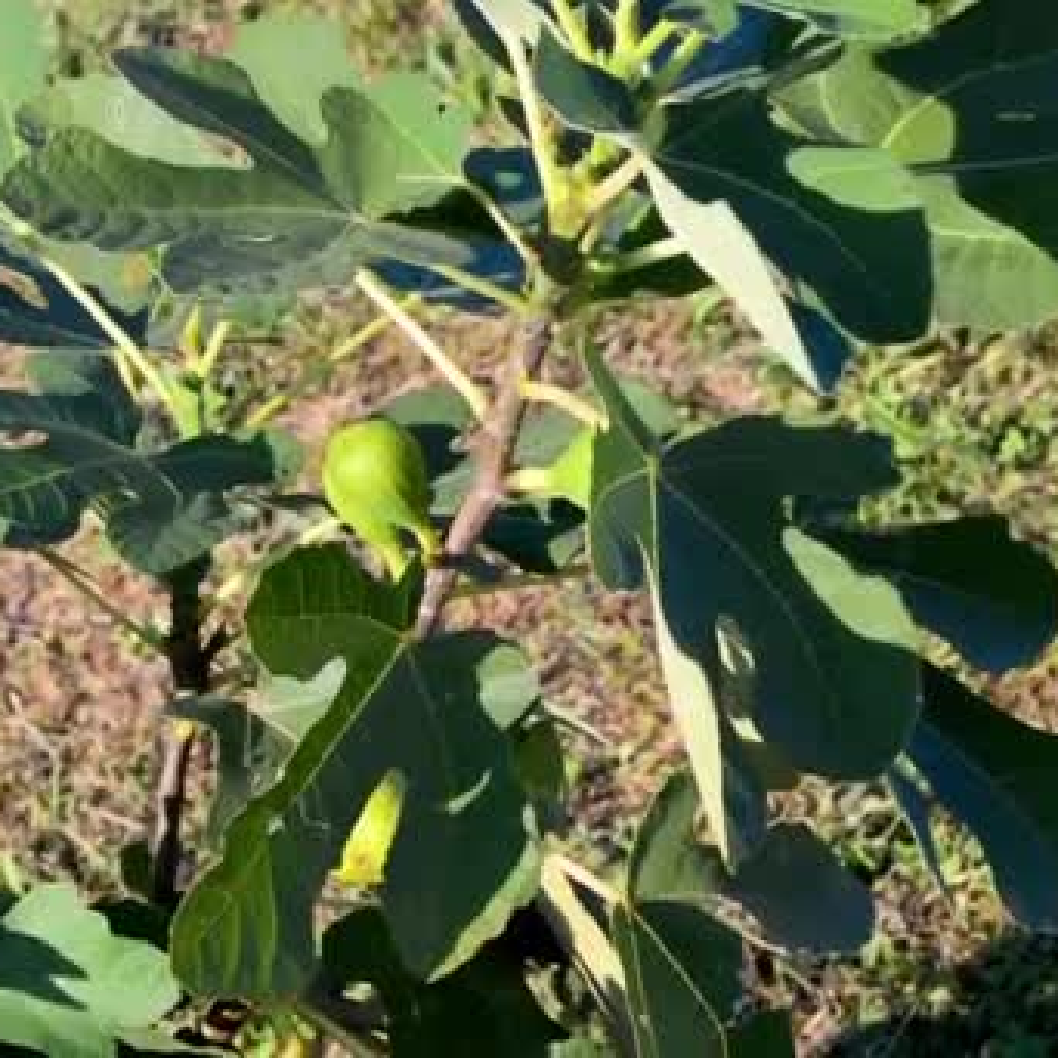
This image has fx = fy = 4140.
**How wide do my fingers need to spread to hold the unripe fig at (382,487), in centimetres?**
4.2 centimetres

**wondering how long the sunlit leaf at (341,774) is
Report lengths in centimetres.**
16.3 centimetres

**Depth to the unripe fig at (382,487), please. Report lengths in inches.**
66.6 inches

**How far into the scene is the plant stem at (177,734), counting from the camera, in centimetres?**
191.5 centimetres

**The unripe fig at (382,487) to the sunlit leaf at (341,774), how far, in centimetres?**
13.6 centimetres

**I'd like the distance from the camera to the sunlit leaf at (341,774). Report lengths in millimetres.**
1617 millimetres

